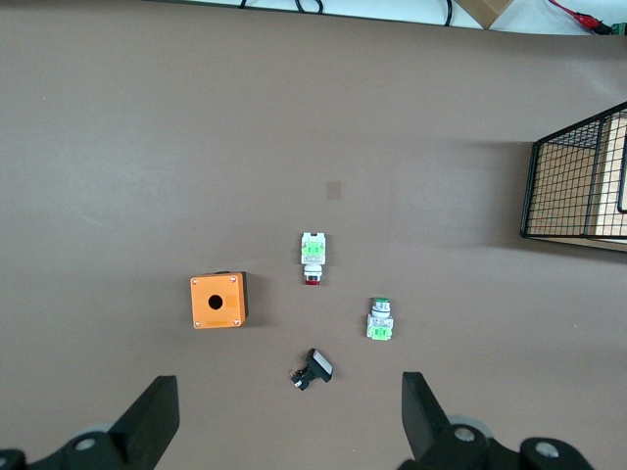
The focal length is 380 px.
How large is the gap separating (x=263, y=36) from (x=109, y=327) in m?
0.54

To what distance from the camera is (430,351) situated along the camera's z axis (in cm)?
62.4

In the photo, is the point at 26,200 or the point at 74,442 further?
the point at 26,200

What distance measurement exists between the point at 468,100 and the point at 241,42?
0.38 meters

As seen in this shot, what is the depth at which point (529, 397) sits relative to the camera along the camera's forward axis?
2.049 feet

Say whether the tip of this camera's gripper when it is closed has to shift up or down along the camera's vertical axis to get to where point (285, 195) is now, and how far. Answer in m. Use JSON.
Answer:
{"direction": "up", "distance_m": 0.134}

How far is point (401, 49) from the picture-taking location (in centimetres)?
61.2

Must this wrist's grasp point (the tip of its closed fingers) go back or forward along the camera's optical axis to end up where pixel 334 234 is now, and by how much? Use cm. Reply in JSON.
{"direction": "forward", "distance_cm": 45.6}

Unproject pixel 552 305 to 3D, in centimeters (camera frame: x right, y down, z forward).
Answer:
(38.8, 11.0, 62.1)

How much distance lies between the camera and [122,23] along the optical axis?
612 millimetres

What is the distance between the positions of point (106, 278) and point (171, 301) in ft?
0.38

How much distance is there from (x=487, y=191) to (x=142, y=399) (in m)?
0.61

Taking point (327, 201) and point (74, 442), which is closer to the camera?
point (74, 442)

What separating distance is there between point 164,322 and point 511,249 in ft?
1.92

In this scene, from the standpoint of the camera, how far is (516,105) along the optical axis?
613mm

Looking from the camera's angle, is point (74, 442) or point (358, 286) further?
point (358, 286)

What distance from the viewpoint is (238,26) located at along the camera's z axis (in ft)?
2.01

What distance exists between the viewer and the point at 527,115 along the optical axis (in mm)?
613

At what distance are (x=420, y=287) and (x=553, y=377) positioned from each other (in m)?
0.27

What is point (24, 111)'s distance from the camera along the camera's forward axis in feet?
2.02

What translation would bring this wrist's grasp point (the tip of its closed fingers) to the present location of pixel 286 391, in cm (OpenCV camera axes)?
(-3.9, 18.9, 46.2)

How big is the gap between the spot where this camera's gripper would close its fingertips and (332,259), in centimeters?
46.0

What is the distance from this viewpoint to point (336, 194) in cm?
61.9

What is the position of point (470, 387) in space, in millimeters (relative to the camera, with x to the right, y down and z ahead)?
(255, 245, 625)

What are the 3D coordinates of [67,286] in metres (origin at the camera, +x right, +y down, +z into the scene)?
(-0.413, 0.078, 0.623)
